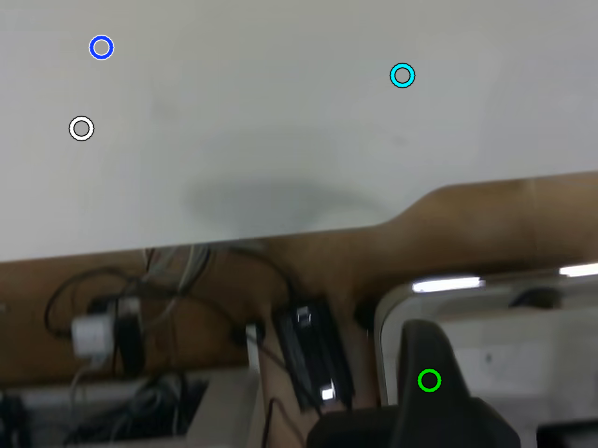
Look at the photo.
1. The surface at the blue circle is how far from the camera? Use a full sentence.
Seen from the camera, the surface at the blue circle lies at a depth of 0.415 meters.
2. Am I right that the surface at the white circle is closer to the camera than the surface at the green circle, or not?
No.
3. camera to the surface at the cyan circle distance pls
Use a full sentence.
The surface at the cyan circle sits 0.418 meters from the camera.
